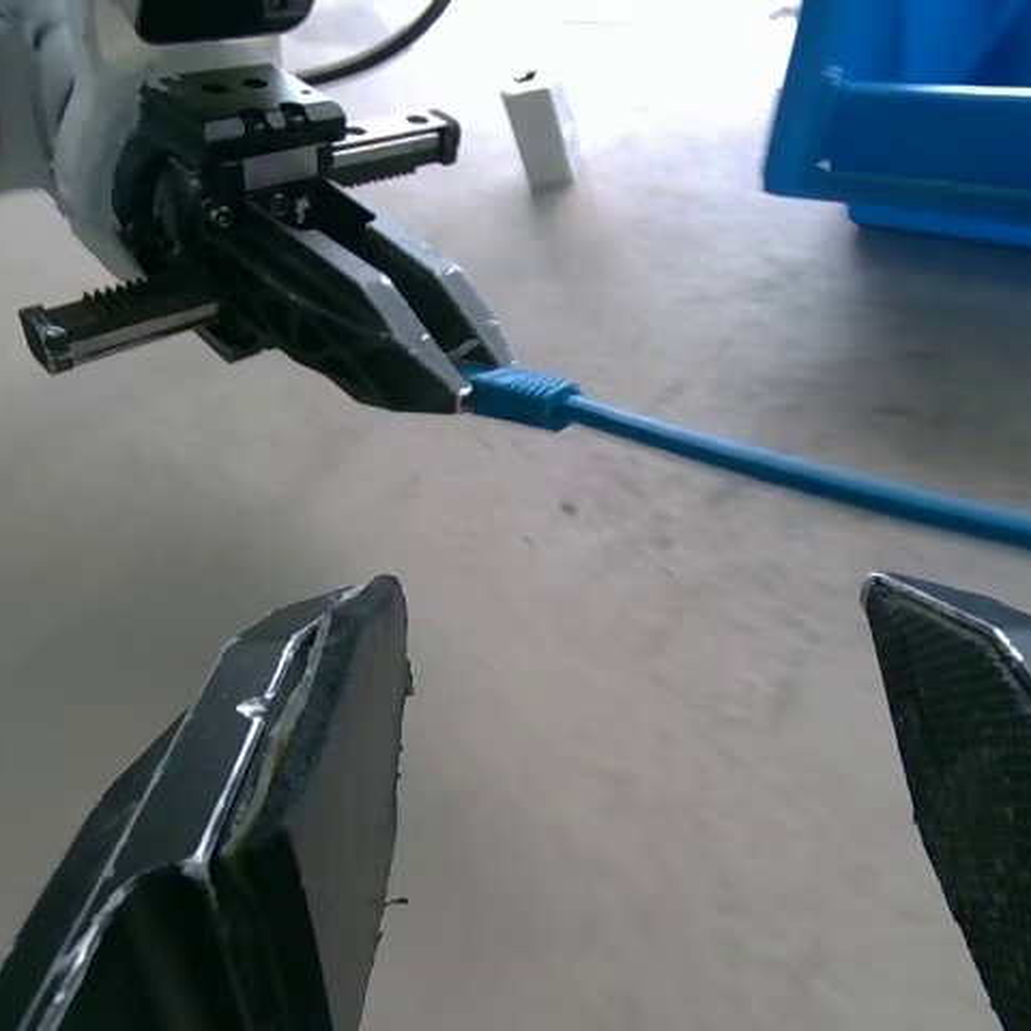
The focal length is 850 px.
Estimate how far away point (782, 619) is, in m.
0.172
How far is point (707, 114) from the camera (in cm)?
31.4
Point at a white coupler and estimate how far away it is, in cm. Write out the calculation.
Location: (538, 127)
Edge pixels: (525, 72), (563, 186)
Span in pixels = √((563 - 525)² + (186 - 72)²) = 120 px
True span ≈ 4.0 cm
Distance from the camera = focal length × true span / span in pixels = 850 × 4.0 / 120 = 28.3 cm
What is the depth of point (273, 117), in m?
0.191
